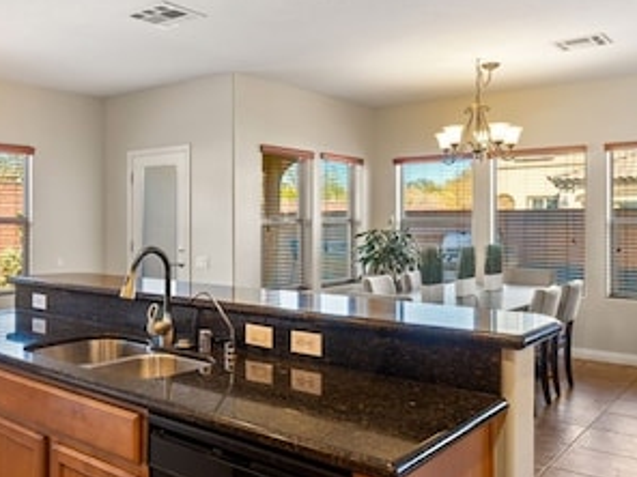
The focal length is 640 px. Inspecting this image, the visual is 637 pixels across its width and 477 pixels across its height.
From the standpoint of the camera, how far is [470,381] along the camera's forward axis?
1.96 m

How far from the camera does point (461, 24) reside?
467cm

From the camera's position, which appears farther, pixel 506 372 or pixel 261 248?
pixel 261 248

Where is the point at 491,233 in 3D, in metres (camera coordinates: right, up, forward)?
(1.78, 0.07, 7.39)

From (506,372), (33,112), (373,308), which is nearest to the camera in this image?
(506,372)

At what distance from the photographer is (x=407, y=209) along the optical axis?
7.93 meters

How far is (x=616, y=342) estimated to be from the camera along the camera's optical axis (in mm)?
6826

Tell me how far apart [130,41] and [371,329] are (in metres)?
3.55

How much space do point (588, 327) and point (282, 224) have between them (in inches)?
123

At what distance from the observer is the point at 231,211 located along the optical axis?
19.3 ft

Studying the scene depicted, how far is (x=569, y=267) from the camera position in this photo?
7044 mm

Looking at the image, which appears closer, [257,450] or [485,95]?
[257,450]

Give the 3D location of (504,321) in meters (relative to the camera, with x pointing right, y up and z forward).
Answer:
(0.54, -0.25, 2.12)

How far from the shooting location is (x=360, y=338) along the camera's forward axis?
84.7 inches

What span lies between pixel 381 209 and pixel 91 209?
345 cm

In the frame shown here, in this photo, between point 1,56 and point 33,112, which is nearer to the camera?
point 1,56

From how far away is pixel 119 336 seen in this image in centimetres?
270

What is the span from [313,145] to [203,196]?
58.2 inches

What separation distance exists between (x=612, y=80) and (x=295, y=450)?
20.4ft

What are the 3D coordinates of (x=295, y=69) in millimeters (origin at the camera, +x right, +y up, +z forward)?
(-235, 1538, 5865)

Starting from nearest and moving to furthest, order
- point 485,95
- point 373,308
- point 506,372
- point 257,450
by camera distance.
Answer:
point 257,450 < point 506,372 < point 373,308 < point 485,95

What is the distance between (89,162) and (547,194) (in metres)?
4.80

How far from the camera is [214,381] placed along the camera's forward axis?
199 centimetres
